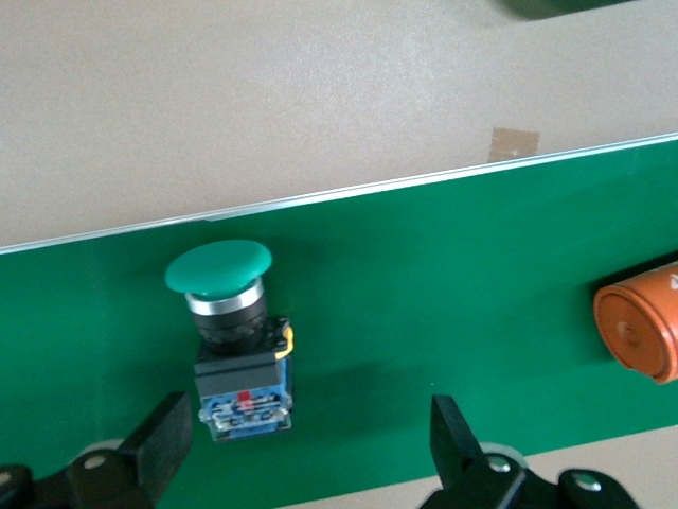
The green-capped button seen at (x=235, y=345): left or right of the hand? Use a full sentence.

Relative to the gripper, the green-capped button seen at (x=235, y=345) is on the left.

